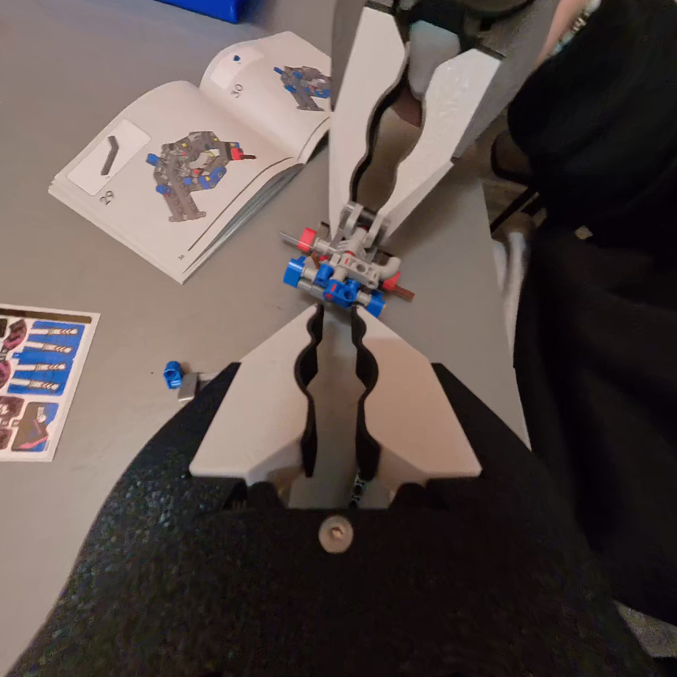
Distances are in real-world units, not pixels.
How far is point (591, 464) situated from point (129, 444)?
309mm

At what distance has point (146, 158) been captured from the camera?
18.9cm

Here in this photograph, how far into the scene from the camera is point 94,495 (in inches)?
5.52

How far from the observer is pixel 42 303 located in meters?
0.161

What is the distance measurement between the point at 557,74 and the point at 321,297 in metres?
0.233

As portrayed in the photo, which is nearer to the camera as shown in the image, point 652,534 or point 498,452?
point 498,452

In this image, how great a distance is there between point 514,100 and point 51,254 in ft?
1.128

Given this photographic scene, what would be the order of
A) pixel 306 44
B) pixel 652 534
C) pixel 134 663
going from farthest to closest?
pixel 306 44 → pixel 652 534 → pixel 134 663

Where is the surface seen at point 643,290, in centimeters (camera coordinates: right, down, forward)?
(24.2, -3.8, 22.6)

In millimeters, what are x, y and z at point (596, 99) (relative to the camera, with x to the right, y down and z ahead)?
(188, -173, 206)

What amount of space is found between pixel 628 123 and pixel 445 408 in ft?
0.960

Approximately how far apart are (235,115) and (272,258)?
5.09 inches

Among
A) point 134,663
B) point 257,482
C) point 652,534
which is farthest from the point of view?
point 652,534

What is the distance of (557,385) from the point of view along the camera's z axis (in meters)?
0.239

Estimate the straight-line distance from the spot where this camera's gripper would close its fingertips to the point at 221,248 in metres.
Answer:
0.102

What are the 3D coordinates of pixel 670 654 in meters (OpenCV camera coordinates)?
(0.249, 0.236, 0.213)

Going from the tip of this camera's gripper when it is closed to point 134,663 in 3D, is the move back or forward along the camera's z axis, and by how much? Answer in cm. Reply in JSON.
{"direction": "back", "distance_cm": 11.5}

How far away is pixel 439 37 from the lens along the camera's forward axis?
0.138 meters

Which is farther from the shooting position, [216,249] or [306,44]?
[306,44]

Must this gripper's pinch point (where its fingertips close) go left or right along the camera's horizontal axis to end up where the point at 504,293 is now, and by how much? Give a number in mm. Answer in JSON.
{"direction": "right", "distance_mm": 171}

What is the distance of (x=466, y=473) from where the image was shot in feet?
0.209

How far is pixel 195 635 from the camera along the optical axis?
0.129 ft

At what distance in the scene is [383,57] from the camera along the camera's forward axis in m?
0.132

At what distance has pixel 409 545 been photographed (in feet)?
0.159

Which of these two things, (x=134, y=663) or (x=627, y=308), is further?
(x=627, y=308)

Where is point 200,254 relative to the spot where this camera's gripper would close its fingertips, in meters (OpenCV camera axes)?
(-0.090, -0.041, 0.032)

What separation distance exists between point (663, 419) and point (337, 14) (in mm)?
297
